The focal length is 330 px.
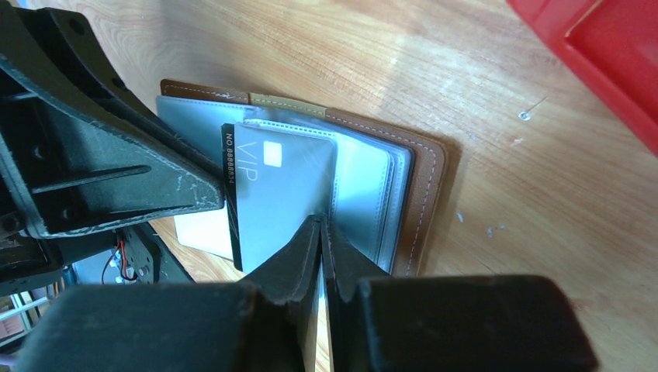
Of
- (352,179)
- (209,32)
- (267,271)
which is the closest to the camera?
(267,271)

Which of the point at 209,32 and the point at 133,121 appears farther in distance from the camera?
the point at 209,32

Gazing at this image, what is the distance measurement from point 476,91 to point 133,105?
6.01 inches

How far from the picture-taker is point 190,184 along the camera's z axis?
0.496ft

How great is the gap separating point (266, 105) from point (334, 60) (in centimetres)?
4.2

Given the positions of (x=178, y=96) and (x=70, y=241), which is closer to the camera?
(x=178, y=96)

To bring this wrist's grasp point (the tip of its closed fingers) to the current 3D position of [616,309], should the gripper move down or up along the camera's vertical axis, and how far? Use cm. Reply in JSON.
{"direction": "down", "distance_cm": 1.9}

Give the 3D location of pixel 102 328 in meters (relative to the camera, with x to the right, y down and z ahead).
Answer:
(-0.021, 0.014, 0.031)

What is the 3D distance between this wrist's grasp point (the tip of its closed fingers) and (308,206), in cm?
0.8

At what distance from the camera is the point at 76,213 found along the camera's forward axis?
0.157 metres

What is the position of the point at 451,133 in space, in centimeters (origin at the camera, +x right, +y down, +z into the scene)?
(4.3, -1.7, 11.4)

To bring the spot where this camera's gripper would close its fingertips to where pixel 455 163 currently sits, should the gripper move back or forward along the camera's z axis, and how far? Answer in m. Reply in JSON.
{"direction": "back", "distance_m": 0.034}

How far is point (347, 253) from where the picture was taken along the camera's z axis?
9.6cm

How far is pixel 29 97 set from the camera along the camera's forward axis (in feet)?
0.446

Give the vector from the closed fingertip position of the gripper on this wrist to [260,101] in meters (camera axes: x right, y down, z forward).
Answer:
(-0.026, -0.059, 0.013)

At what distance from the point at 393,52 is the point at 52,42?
156 millimetres

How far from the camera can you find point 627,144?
0.085m

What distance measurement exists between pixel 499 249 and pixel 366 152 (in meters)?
0.058

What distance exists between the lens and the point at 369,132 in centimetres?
13.2

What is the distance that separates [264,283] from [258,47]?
128 millimetres

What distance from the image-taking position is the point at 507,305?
32 millimetres

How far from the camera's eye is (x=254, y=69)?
0.170m

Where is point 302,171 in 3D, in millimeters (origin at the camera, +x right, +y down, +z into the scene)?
(-10, -5, 146)

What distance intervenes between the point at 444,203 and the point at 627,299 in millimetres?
57

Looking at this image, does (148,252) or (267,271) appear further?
(148,252)

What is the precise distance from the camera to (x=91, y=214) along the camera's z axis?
15.8 cm

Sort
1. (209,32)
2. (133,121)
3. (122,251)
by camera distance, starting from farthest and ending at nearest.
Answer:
(122,251) → (209,32) → (133,121)
